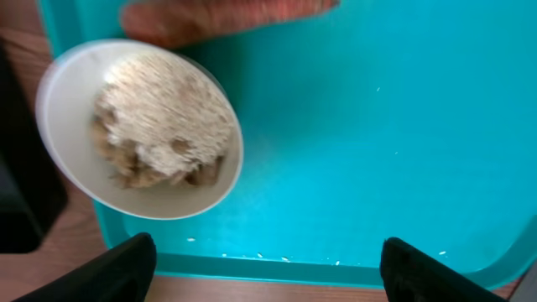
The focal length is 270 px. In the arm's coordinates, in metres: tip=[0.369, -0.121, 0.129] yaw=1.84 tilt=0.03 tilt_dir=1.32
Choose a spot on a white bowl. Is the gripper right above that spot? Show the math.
White bowl: at (71, 83)
Going straight down, the gripper lands at: (264, 119)
Error right in the picture ≈ -0.115 m
Error up in the picture ≈ 0.036 m
Picture right, in the arm's axes = (cos(yaw), sin(yaw)) = (cos(1.84), sin(1.84)) = (-0.266, 0.964)
Picture up, in the arm's axes = (-sin(yaw), cos(yaw)) = (-0.964, -0.266)
Move = error right × picture right + error up × picture up = -0.115 × (-0.266, 0.964) + 0.036 × (-0.964, -0.266) = (-0.004, -0.120) m
Goal = tip + move = (0.369, -0.121) + (-0.004, -0.120) = (0.365, -0.241) m
Length of the move = √((-0.004)² + (-0.120)²) = 0.120 m
Lined up (within 0.02 m)? 0.120 ≥ 0.02, so no
